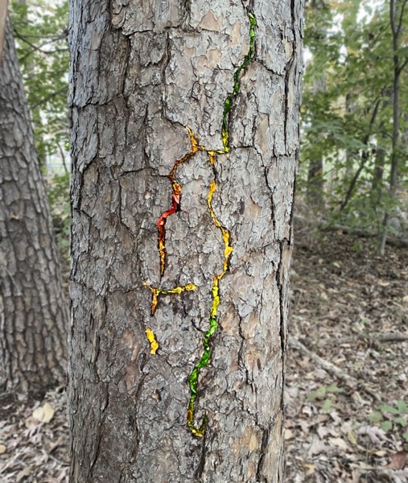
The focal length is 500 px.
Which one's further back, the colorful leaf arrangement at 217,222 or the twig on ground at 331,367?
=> twig on ground
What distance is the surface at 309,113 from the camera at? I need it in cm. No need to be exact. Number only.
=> 210
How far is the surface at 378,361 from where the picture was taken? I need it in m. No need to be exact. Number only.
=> 1.59
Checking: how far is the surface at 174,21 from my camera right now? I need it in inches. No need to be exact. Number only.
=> 29
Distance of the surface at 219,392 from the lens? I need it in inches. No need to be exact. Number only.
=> 30
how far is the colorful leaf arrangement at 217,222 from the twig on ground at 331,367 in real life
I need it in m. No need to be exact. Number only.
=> 0.95
